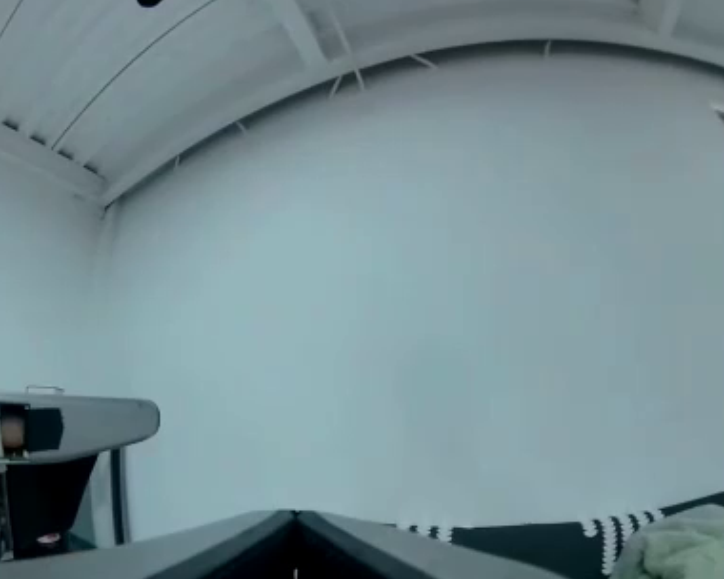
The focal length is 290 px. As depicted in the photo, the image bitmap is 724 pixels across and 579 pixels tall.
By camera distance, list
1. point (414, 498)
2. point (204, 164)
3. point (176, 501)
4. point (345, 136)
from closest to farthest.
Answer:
1. point (414, 498)
2. point (176, 501)
3. point (345, 136)
4. point (204, 164)

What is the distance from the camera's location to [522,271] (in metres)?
0.932

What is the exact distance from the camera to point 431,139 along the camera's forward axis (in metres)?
1.213

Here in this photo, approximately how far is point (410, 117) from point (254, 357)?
1240 millimetres

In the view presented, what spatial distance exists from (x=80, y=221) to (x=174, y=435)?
1769 millimetres

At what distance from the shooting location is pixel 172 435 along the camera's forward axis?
999mm

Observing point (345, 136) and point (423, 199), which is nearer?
point (423, 199)

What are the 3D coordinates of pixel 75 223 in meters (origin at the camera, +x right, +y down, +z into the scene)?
(-1.966, -0.622, 1.484)

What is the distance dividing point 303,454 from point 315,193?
1056 millimetres

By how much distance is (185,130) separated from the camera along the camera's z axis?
58.93 inches

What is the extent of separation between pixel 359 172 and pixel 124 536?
2216 millimetres

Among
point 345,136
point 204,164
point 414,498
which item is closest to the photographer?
point 414,498

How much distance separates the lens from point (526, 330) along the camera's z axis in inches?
34.02

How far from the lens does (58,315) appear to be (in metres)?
1.229

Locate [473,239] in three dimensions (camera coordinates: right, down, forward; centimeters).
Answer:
(38.0, -17.9, 101.4)

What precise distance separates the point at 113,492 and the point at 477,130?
7.822ft

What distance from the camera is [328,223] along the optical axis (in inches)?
46.45

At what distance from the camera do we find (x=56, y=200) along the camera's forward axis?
1362mm

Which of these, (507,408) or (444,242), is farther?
(444,242)

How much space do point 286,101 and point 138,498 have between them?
2.337 m

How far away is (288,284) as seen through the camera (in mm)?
1121

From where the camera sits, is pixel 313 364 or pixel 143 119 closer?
pixel 313 364

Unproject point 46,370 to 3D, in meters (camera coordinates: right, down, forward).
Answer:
(-1.884, 0.363, 1.054)
